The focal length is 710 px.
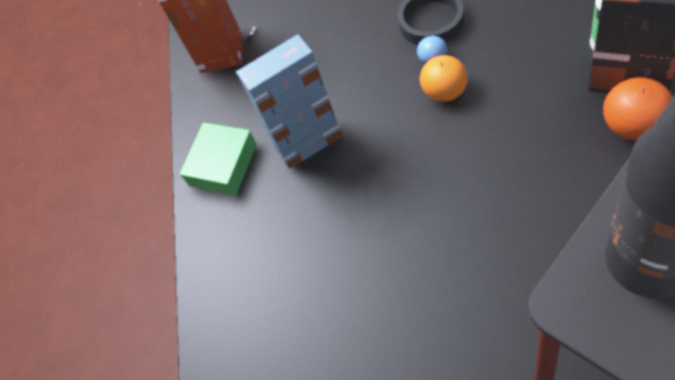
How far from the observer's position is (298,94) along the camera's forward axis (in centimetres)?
86.8

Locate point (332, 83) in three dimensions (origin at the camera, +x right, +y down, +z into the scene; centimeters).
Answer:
(-0.8, -15.5, 103.2)

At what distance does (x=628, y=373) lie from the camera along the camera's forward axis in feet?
1.694

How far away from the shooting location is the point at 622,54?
86.5cm

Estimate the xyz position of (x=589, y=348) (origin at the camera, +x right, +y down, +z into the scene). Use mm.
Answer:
(173, 110, 528)

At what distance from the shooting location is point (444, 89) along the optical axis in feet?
3.083

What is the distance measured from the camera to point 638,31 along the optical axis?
825mm

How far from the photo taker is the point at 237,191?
0.973 metres

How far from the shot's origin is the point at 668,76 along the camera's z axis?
2.881ft

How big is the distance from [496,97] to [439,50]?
0.098 metres

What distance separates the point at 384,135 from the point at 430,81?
93 millimetres

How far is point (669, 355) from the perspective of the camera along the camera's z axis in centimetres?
51.7

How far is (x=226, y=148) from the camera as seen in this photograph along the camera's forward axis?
96.8 cm

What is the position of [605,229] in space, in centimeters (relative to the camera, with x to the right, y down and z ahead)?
(20.0, 2.9, 56.7)
